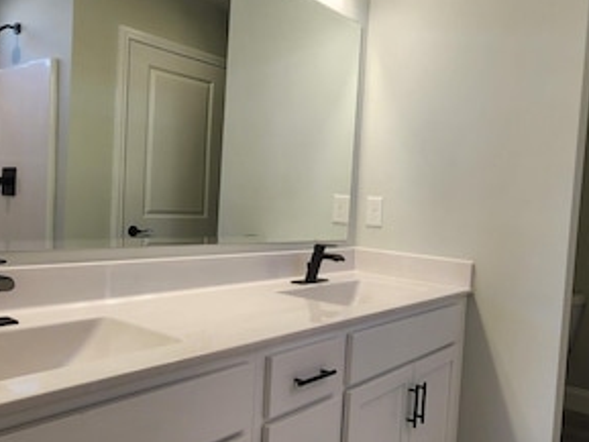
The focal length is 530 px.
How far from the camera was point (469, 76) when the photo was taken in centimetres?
188

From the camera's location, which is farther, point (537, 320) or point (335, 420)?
point (537, 320)

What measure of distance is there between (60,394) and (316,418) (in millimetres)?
640

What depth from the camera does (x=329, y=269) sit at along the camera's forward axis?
2.07 meters

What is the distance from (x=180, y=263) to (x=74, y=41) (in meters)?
0.62

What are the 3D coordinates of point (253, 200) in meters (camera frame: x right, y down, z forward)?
(-0.13, -0.07, 1.85)

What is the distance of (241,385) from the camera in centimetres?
106

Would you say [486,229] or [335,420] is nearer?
[335,420]

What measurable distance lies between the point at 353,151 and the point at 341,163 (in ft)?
0.26

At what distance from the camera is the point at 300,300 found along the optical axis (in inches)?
59.1

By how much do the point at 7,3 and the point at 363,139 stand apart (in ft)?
4.30

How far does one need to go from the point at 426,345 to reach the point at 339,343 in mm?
482

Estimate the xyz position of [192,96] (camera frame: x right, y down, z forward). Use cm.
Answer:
(-29, -37, 163)

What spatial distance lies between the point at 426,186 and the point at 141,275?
1092mm

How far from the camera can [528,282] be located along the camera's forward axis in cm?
174

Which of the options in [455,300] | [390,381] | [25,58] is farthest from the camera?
[455,300]

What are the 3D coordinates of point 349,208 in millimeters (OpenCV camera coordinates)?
(240, -48, 2184)

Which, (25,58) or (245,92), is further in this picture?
(245,92)

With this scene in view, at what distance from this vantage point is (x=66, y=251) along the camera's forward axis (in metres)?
1.36

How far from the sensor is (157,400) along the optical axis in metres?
0.92

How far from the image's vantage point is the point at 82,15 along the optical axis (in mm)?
1360

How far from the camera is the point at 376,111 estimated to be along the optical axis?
2137 millimetres

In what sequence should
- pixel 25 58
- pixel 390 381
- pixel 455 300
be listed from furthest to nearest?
pixel 455 300
pixel 390 381
pixel 25 58
